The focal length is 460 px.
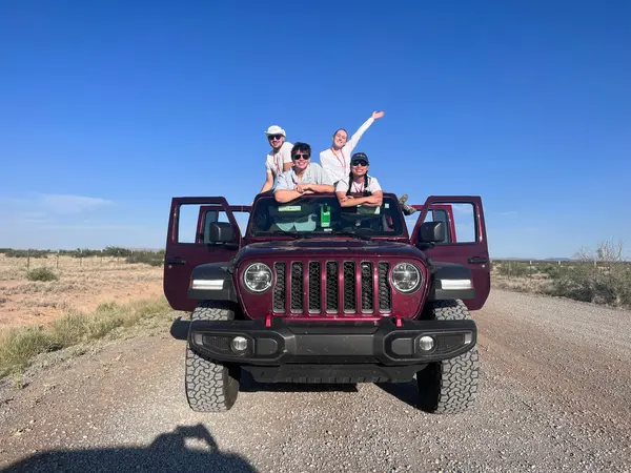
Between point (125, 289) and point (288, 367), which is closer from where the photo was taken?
point (288, 367)

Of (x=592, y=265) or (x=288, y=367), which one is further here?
(x=592, y=265)

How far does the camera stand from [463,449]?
3.00 metres

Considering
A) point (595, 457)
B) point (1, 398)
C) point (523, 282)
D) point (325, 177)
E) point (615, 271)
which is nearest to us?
point (595, 457)

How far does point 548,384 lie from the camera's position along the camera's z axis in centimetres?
453

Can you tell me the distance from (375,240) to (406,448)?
201 cm

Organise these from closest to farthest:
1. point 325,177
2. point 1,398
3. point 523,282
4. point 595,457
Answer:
point 595,457, point 1,398, point 325,177, point 523,282

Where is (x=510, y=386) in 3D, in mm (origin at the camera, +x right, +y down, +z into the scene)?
(1906, 1464, 4449)

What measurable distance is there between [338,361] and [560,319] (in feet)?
26.0

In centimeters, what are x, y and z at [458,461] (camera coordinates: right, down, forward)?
(88, 140, 283)

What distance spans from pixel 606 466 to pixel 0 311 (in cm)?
1411

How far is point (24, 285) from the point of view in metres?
19.8

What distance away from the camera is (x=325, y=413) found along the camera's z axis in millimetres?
3674

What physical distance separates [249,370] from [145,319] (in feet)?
23.4

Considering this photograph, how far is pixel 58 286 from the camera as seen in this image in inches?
767

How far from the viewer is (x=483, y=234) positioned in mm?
5055

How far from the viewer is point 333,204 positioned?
4867 millimetres

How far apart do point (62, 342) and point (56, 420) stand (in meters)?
4.42

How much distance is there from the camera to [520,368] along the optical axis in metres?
5.17

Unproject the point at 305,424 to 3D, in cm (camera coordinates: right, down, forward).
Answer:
(-8, 142, 345)

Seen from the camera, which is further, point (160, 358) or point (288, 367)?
point (160, 358)

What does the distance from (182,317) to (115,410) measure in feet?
18.9

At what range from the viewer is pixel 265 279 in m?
3.38
